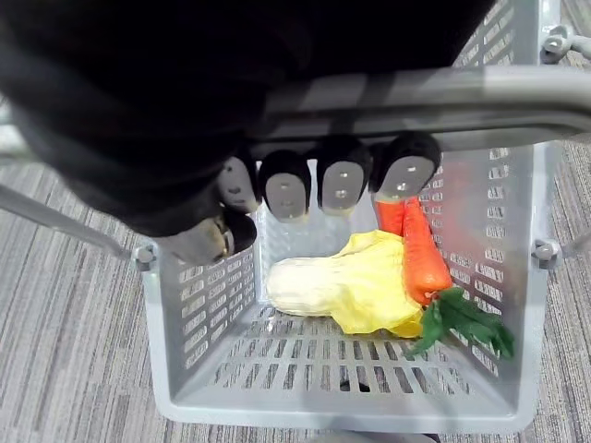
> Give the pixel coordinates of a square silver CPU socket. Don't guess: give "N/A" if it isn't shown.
N/A
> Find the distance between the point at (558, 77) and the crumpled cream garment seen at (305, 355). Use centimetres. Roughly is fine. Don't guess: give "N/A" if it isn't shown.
N/A
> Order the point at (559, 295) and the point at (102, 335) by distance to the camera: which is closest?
It looks like the point at (559, 295) is nearer.
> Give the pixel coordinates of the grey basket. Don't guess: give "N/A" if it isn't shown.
(521, 305)
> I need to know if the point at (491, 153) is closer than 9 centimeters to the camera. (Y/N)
N.
